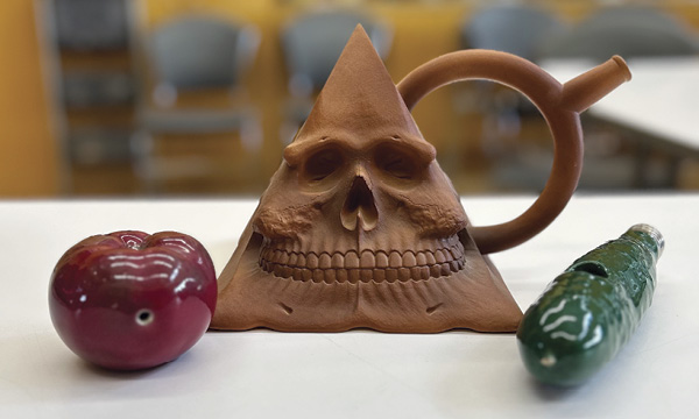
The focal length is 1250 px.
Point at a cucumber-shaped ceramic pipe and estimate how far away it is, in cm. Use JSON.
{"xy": [591, 309], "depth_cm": 58.5}
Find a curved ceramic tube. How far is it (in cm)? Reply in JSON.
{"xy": [551, 111], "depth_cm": 69.8}
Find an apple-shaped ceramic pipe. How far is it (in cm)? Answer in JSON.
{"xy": [133, 298], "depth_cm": 59.5}
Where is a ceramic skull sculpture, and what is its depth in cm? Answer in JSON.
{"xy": [361, 227], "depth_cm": 67.2}
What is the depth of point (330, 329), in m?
0.67
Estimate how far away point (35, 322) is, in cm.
69.8
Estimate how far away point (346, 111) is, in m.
0.69
